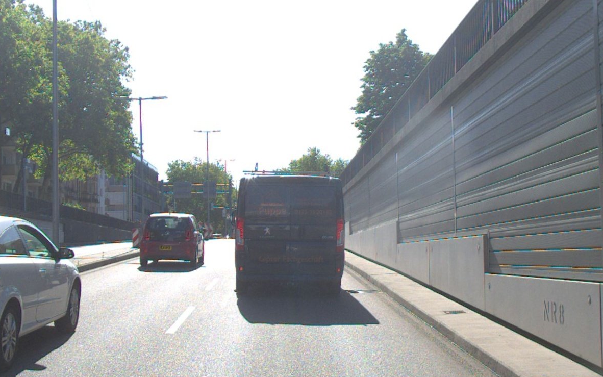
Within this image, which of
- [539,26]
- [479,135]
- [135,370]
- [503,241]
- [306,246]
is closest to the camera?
[135,370]

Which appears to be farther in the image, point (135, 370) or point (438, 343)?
point (438, 343)

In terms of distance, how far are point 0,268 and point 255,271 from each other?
731 cm

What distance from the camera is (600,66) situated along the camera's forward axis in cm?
733

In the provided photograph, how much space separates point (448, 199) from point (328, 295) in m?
3.21

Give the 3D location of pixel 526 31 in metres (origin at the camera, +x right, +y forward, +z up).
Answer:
(2.49, 9.18, 1.65)

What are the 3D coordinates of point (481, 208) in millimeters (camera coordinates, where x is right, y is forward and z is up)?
(2536, 11597, -277)

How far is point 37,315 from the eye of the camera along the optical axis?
858cm

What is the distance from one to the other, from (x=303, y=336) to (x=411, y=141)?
26.3 feet

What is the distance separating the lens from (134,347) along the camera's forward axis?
9.35 m

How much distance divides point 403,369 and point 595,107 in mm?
2997

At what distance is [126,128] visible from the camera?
78.6 metres

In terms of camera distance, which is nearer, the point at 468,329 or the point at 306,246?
the point at 468,329

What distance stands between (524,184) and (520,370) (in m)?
2.73

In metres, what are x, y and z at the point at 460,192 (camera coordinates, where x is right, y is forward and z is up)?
(2.50, 12.91, -0.06)

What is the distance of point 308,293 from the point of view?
52.4ft

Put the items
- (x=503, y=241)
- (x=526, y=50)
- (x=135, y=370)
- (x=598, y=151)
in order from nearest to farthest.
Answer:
(x=598, y=151) < (x=135, y=370) < (x=526, y=50) < (x=503, y=241)

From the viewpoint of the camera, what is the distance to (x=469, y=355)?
8.98 meters

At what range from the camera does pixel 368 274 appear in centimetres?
1970

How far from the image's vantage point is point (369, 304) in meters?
14.1

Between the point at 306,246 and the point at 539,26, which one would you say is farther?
the point at 306,246

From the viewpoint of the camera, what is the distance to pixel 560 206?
840 centimetres

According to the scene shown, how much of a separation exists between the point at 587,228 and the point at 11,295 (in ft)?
17.8
